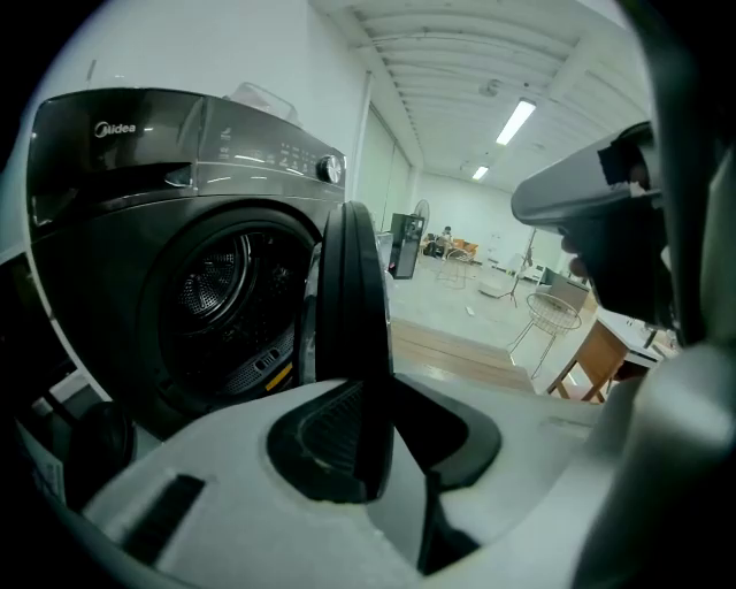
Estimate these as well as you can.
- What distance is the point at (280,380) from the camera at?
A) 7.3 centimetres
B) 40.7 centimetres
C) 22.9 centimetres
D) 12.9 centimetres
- B
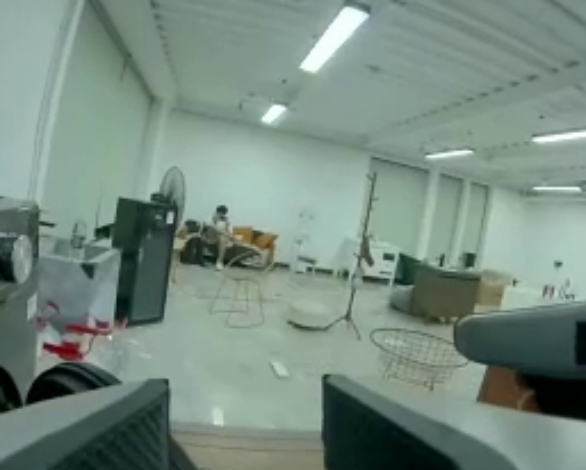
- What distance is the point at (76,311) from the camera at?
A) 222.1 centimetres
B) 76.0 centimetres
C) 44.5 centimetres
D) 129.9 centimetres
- D
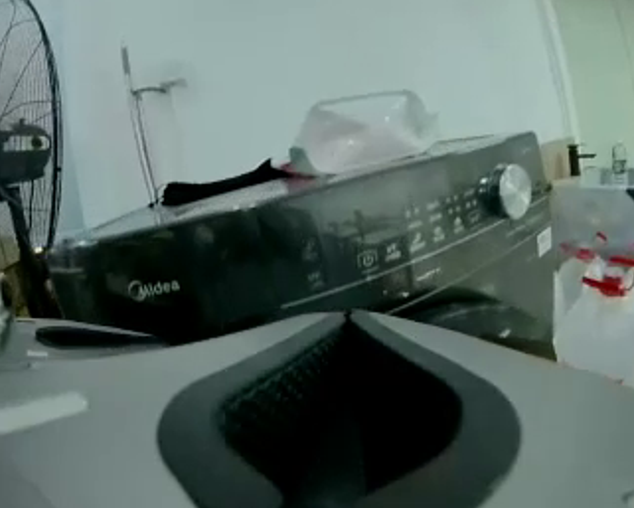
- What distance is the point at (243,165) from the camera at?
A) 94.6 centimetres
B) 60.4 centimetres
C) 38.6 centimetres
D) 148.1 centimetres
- A
